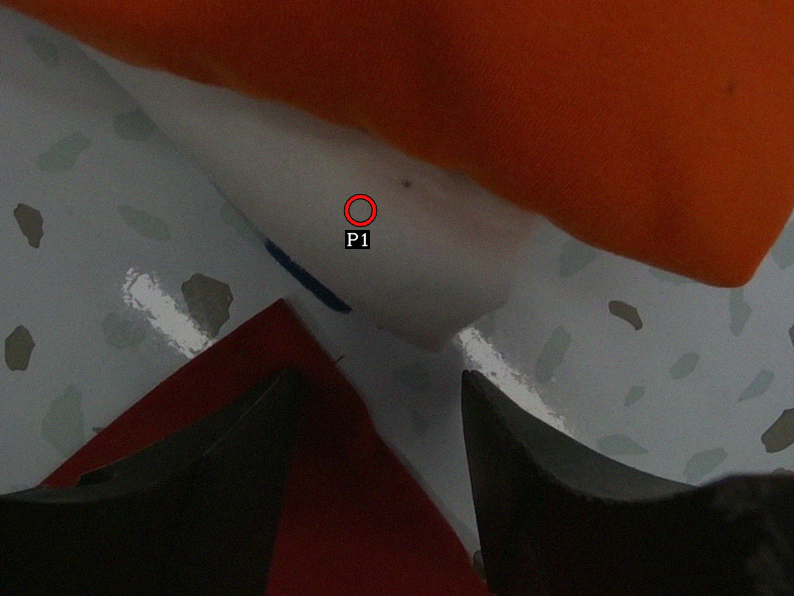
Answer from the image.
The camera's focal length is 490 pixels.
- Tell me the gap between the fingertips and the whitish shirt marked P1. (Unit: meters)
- 0.073 m
